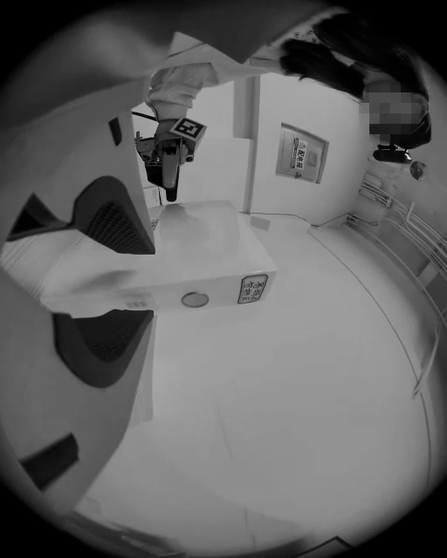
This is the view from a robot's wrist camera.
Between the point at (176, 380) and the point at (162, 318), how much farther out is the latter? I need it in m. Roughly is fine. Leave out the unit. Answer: 0.17
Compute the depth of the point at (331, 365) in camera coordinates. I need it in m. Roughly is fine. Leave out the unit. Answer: 0.41
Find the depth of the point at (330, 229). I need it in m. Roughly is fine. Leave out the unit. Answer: 1.18
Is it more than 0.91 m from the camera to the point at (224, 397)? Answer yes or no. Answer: no
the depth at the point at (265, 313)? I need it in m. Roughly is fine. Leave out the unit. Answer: 0.60
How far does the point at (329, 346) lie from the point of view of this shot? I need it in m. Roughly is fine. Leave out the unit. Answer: 0.47
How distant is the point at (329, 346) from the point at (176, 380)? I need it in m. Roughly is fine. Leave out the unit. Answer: 0.67
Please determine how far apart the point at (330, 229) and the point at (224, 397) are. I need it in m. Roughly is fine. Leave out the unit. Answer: 1.75
